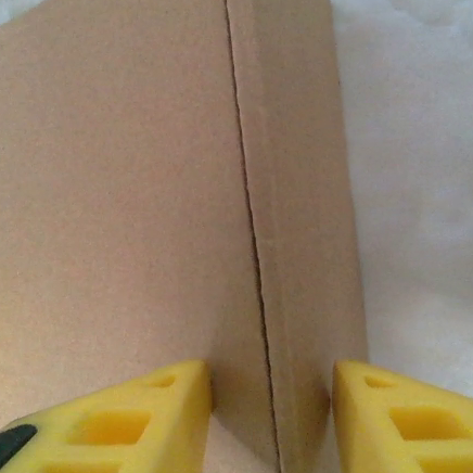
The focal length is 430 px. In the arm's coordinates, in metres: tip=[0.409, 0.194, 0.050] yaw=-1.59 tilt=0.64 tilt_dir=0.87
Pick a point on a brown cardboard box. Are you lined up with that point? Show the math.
Brown cardboard box: pixel (138, 205)
Spot straight below the gripper: (273, 381)
Error right in the picture ≈ -0.028 m
Error up in the picture ≈ 0.038 m
Picture right, in the arm's axes = (cos(yaw), sin(yaw)) = (cos(-1.59), sin(-1.59)) = (-0.019, -1.000)
Picture up, in the arm's axes = (-sin(yaw), cos(yaw)) = (1.000, -0.019)
Move = error right × picture right + error up × picture up = -0.028 × (-0.019, -1.000) + 0.038 × (1.000, -0.019) = (0.039, 0.027) m
New position = tip + move = (0.409, 0.194) + (0.039, 0.027) = (0.448, 0.221) m
Distance to move = √(0.039² + 0.027²) = 0.047 m
Lined up (within 0.02 m)? 0.047 ≥ 0.02, so no
